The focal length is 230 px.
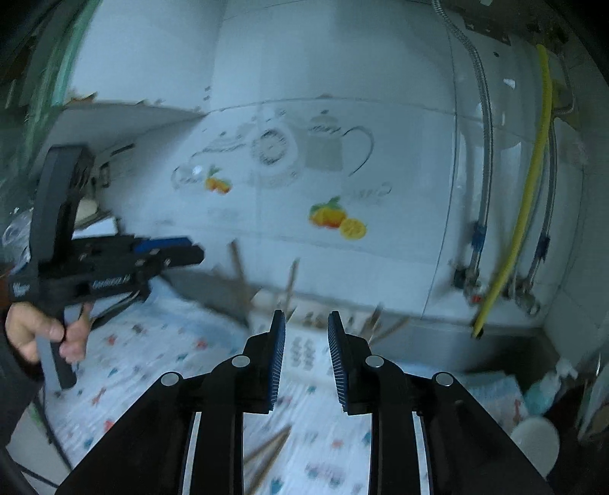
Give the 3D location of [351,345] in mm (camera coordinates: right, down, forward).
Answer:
(20, 37, 94)

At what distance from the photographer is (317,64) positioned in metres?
0.291

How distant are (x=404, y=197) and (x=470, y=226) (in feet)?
0.410

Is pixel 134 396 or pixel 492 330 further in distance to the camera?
pixel 492 330

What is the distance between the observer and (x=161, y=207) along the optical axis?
1.641 ft

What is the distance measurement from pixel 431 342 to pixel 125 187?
2.847 feet

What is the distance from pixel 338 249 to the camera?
399 mm

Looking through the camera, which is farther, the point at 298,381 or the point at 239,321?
the point at 239,321

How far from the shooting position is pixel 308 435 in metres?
0.278

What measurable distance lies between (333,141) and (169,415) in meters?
0.380

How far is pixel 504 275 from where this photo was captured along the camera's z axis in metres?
0.290

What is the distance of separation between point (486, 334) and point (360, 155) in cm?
39.9

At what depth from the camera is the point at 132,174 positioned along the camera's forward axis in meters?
0.501

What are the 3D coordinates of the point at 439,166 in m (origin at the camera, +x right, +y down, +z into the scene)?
(0.208, -0.142, 0.297)

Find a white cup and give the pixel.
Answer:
(535, 443)

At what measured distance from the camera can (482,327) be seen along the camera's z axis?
0.339 m

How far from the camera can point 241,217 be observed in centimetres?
43.7

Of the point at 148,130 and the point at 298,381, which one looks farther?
the point at 148,130
